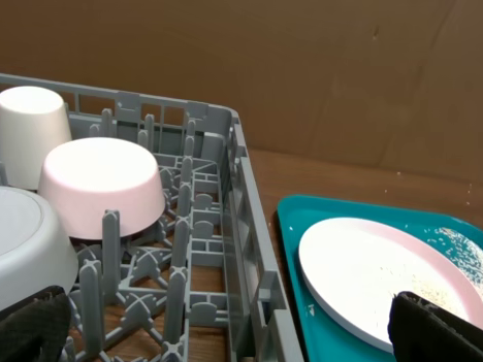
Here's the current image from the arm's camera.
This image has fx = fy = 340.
### Side of the white cup at 31,114 with respect to the end effector: left or right?
Left.

### How far does the TCP still need to travel forward to reach the level of the white cup at 31,114?
Roughly 0.227 metres.

